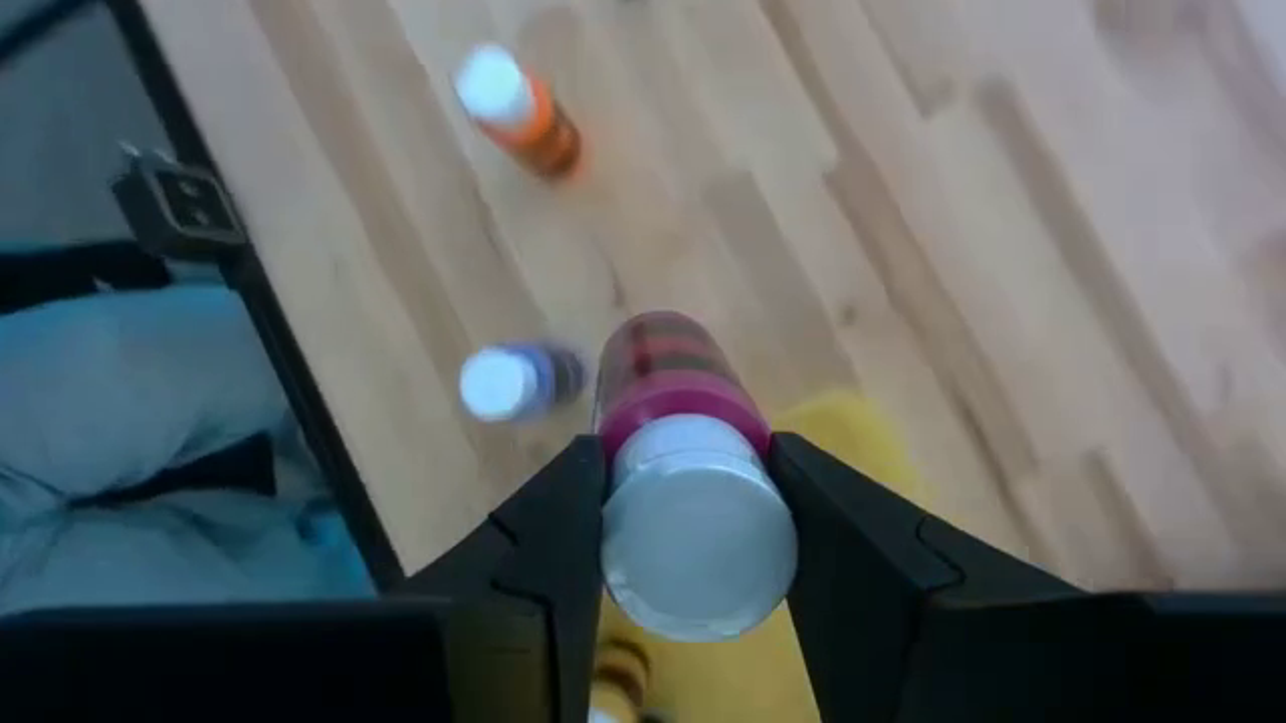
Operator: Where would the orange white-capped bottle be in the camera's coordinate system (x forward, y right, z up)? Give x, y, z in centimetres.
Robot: (26.0, -5.3, 10.2)
